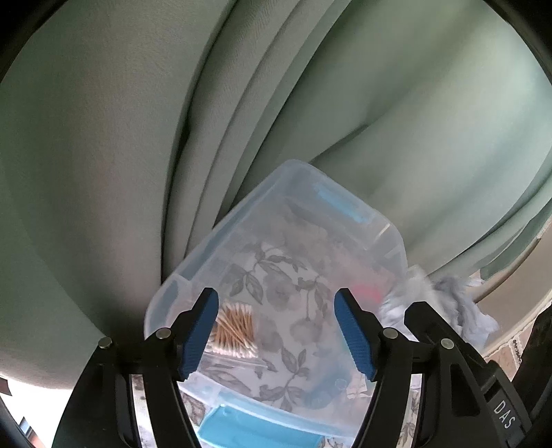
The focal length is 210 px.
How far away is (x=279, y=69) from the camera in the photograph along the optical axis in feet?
0.53

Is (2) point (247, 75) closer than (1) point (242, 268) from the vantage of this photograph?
Yes

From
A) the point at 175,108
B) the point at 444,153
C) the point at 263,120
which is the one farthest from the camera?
the point at 444,153

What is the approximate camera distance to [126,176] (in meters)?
0.12

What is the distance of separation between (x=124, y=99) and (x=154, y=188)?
7.9cm

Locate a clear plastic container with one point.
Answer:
(290, 193)

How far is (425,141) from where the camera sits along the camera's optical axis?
275 millimetres

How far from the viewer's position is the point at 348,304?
0.321 feet

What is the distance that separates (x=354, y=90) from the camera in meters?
0.29

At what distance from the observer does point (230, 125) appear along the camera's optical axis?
19.0 cm

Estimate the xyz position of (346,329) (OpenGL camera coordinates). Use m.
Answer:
(0.036, -0.047, -0.094)

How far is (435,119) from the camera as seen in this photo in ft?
0.79

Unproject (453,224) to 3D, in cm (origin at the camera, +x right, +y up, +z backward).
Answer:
(36.6, 2.3, -31.8)

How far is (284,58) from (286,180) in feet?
0.55

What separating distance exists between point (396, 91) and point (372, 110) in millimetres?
64

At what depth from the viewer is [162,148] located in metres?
0.12

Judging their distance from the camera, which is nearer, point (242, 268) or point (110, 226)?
point (110, 226)
